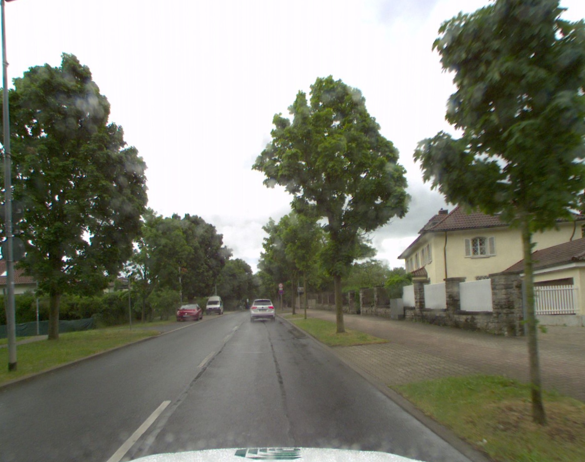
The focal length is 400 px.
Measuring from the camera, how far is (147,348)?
12141 millimetres

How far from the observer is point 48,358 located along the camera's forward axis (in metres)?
9.55

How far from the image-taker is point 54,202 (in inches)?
664

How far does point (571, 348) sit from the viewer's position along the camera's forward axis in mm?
8689

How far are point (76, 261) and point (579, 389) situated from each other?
18.3m

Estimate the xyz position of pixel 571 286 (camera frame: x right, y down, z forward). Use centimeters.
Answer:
(1408, 291, 2127)

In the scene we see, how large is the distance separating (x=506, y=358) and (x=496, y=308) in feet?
17.9

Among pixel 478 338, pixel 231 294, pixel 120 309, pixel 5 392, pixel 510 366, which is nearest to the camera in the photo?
pixel 5 392

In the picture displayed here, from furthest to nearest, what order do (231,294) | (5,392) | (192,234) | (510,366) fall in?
(231,294) > (192,234) > (510,366) > (5,392)

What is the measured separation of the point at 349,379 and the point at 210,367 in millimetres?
3104

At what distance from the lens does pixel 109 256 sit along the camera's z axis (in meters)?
16.8

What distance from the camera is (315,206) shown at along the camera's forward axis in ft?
45.4

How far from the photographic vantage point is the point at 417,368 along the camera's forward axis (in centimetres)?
749

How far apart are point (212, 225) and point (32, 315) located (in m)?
29.4

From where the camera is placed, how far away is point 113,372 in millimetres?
7746

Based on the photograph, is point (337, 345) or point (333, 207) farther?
point (333, 207)

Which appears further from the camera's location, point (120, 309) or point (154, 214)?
point (120, 309)

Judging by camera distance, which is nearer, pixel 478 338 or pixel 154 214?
pixel 478 338

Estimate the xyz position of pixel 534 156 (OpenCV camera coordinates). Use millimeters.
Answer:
(2566, -740, 4672)

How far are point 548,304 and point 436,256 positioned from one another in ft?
41.2

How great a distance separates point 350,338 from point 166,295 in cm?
2616

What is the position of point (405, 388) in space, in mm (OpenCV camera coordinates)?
(1724, 2383, 5981)

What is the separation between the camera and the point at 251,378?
7071 millimetres
